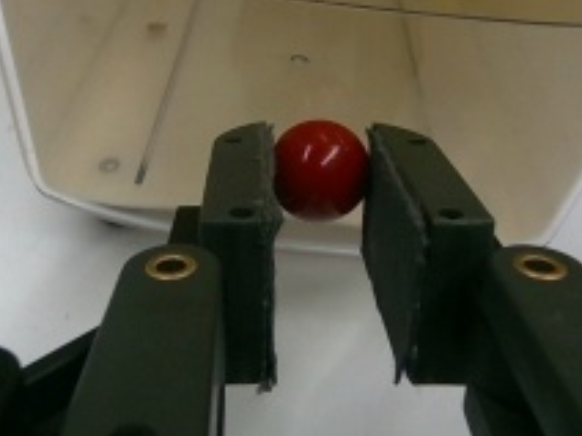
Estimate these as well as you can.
**Question:** From this vantage point, how far off is the red knob at (319,168) in centimeters? A rough figure will do.
**Answer:** 10 cm.

**Question:** As seen in the photo, which lies farther from the camera: the point at (12,294) or the point at (358,168)?
**Answer:** The point at (12,294).

**Question:** How far is the point at (517,209) from me, looking through this camera in centimeters? A rough figure will do.
**Answer:** 15 cm.

**Question:** camera to the point at (580,215) distance pls
(Unit: centimeters) A rough figure will do.
**Answer:** 19 cm.

**Question:** depth from camera for the point at (306,316)
(Unit: centimeters) A rough figure will do.
**Answer:** 15 cm.

